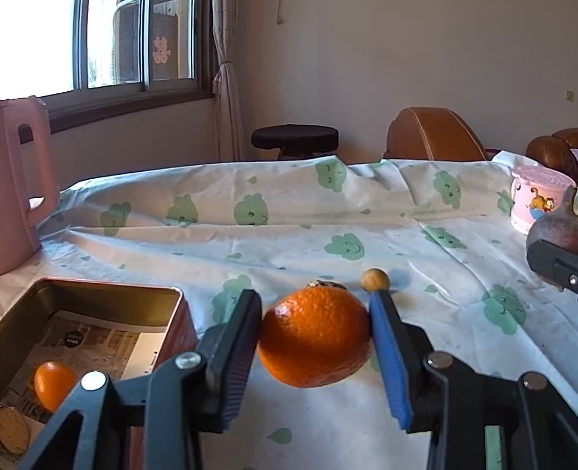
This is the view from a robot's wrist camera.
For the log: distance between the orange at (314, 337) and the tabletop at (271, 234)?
0.29m
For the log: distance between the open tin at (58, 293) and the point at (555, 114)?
3.09m
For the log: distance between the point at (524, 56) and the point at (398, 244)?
2.62m
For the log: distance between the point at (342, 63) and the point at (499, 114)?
1.32m
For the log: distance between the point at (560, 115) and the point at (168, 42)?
3.09m
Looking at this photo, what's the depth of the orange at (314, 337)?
0.10m
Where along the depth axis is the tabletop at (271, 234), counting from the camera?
0.39m
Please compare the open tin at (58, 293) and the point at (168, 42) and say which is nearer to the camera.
The open tin at (58, 293)
